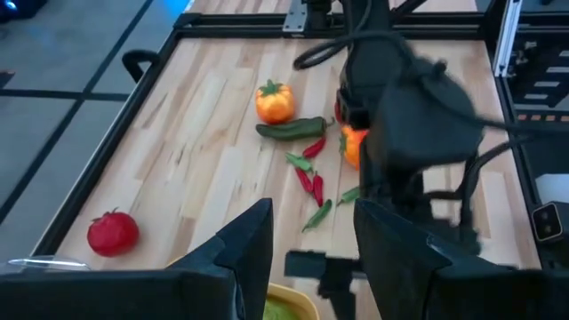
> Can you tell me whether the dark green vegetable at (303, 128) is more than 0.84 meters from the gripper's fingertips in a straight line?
No
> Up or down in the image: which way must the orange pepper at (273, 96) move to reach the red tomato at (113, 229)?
down
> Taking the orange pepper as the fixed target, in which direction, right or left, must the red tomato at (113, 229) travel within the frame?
right
